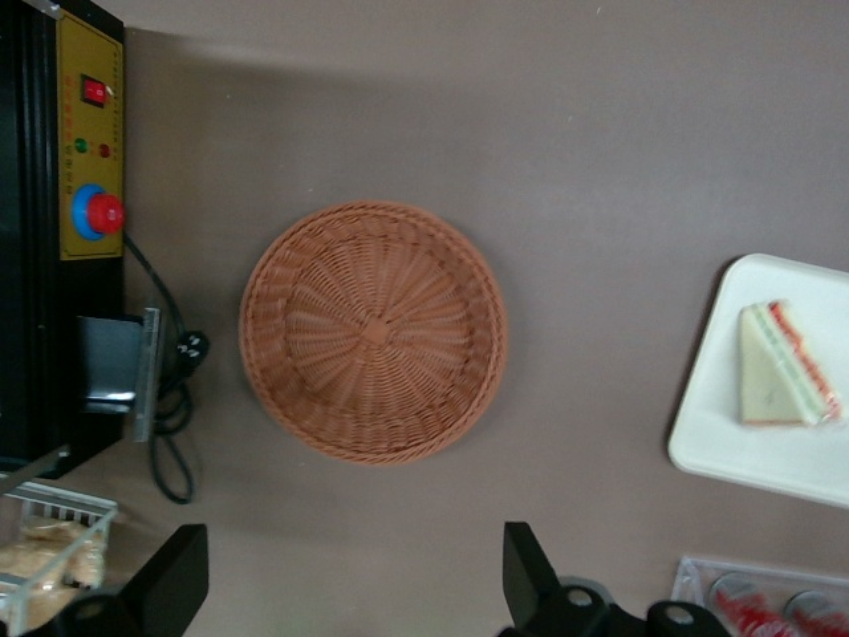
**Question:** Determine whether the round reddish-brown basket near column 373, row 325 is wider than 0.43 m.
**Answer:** no

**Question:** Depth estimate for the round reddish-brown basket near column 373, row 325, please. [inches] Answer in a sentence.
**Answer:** The round reddish-brown basket near column 373, row 325 is at a depth of 23.2 in.

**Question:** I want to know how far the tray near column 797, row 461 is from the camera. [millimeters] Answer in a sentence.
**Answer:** The distance from the camera to the tray near column 797, row 461 is 615 mm.

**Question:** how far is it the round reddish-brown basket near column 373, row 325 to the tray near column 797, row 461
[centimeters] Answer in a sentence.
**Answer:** The estimated distance from the tray near column 797, row 461 to the round reddish-brown basket near column 373, row 325 is 53.4 cm.

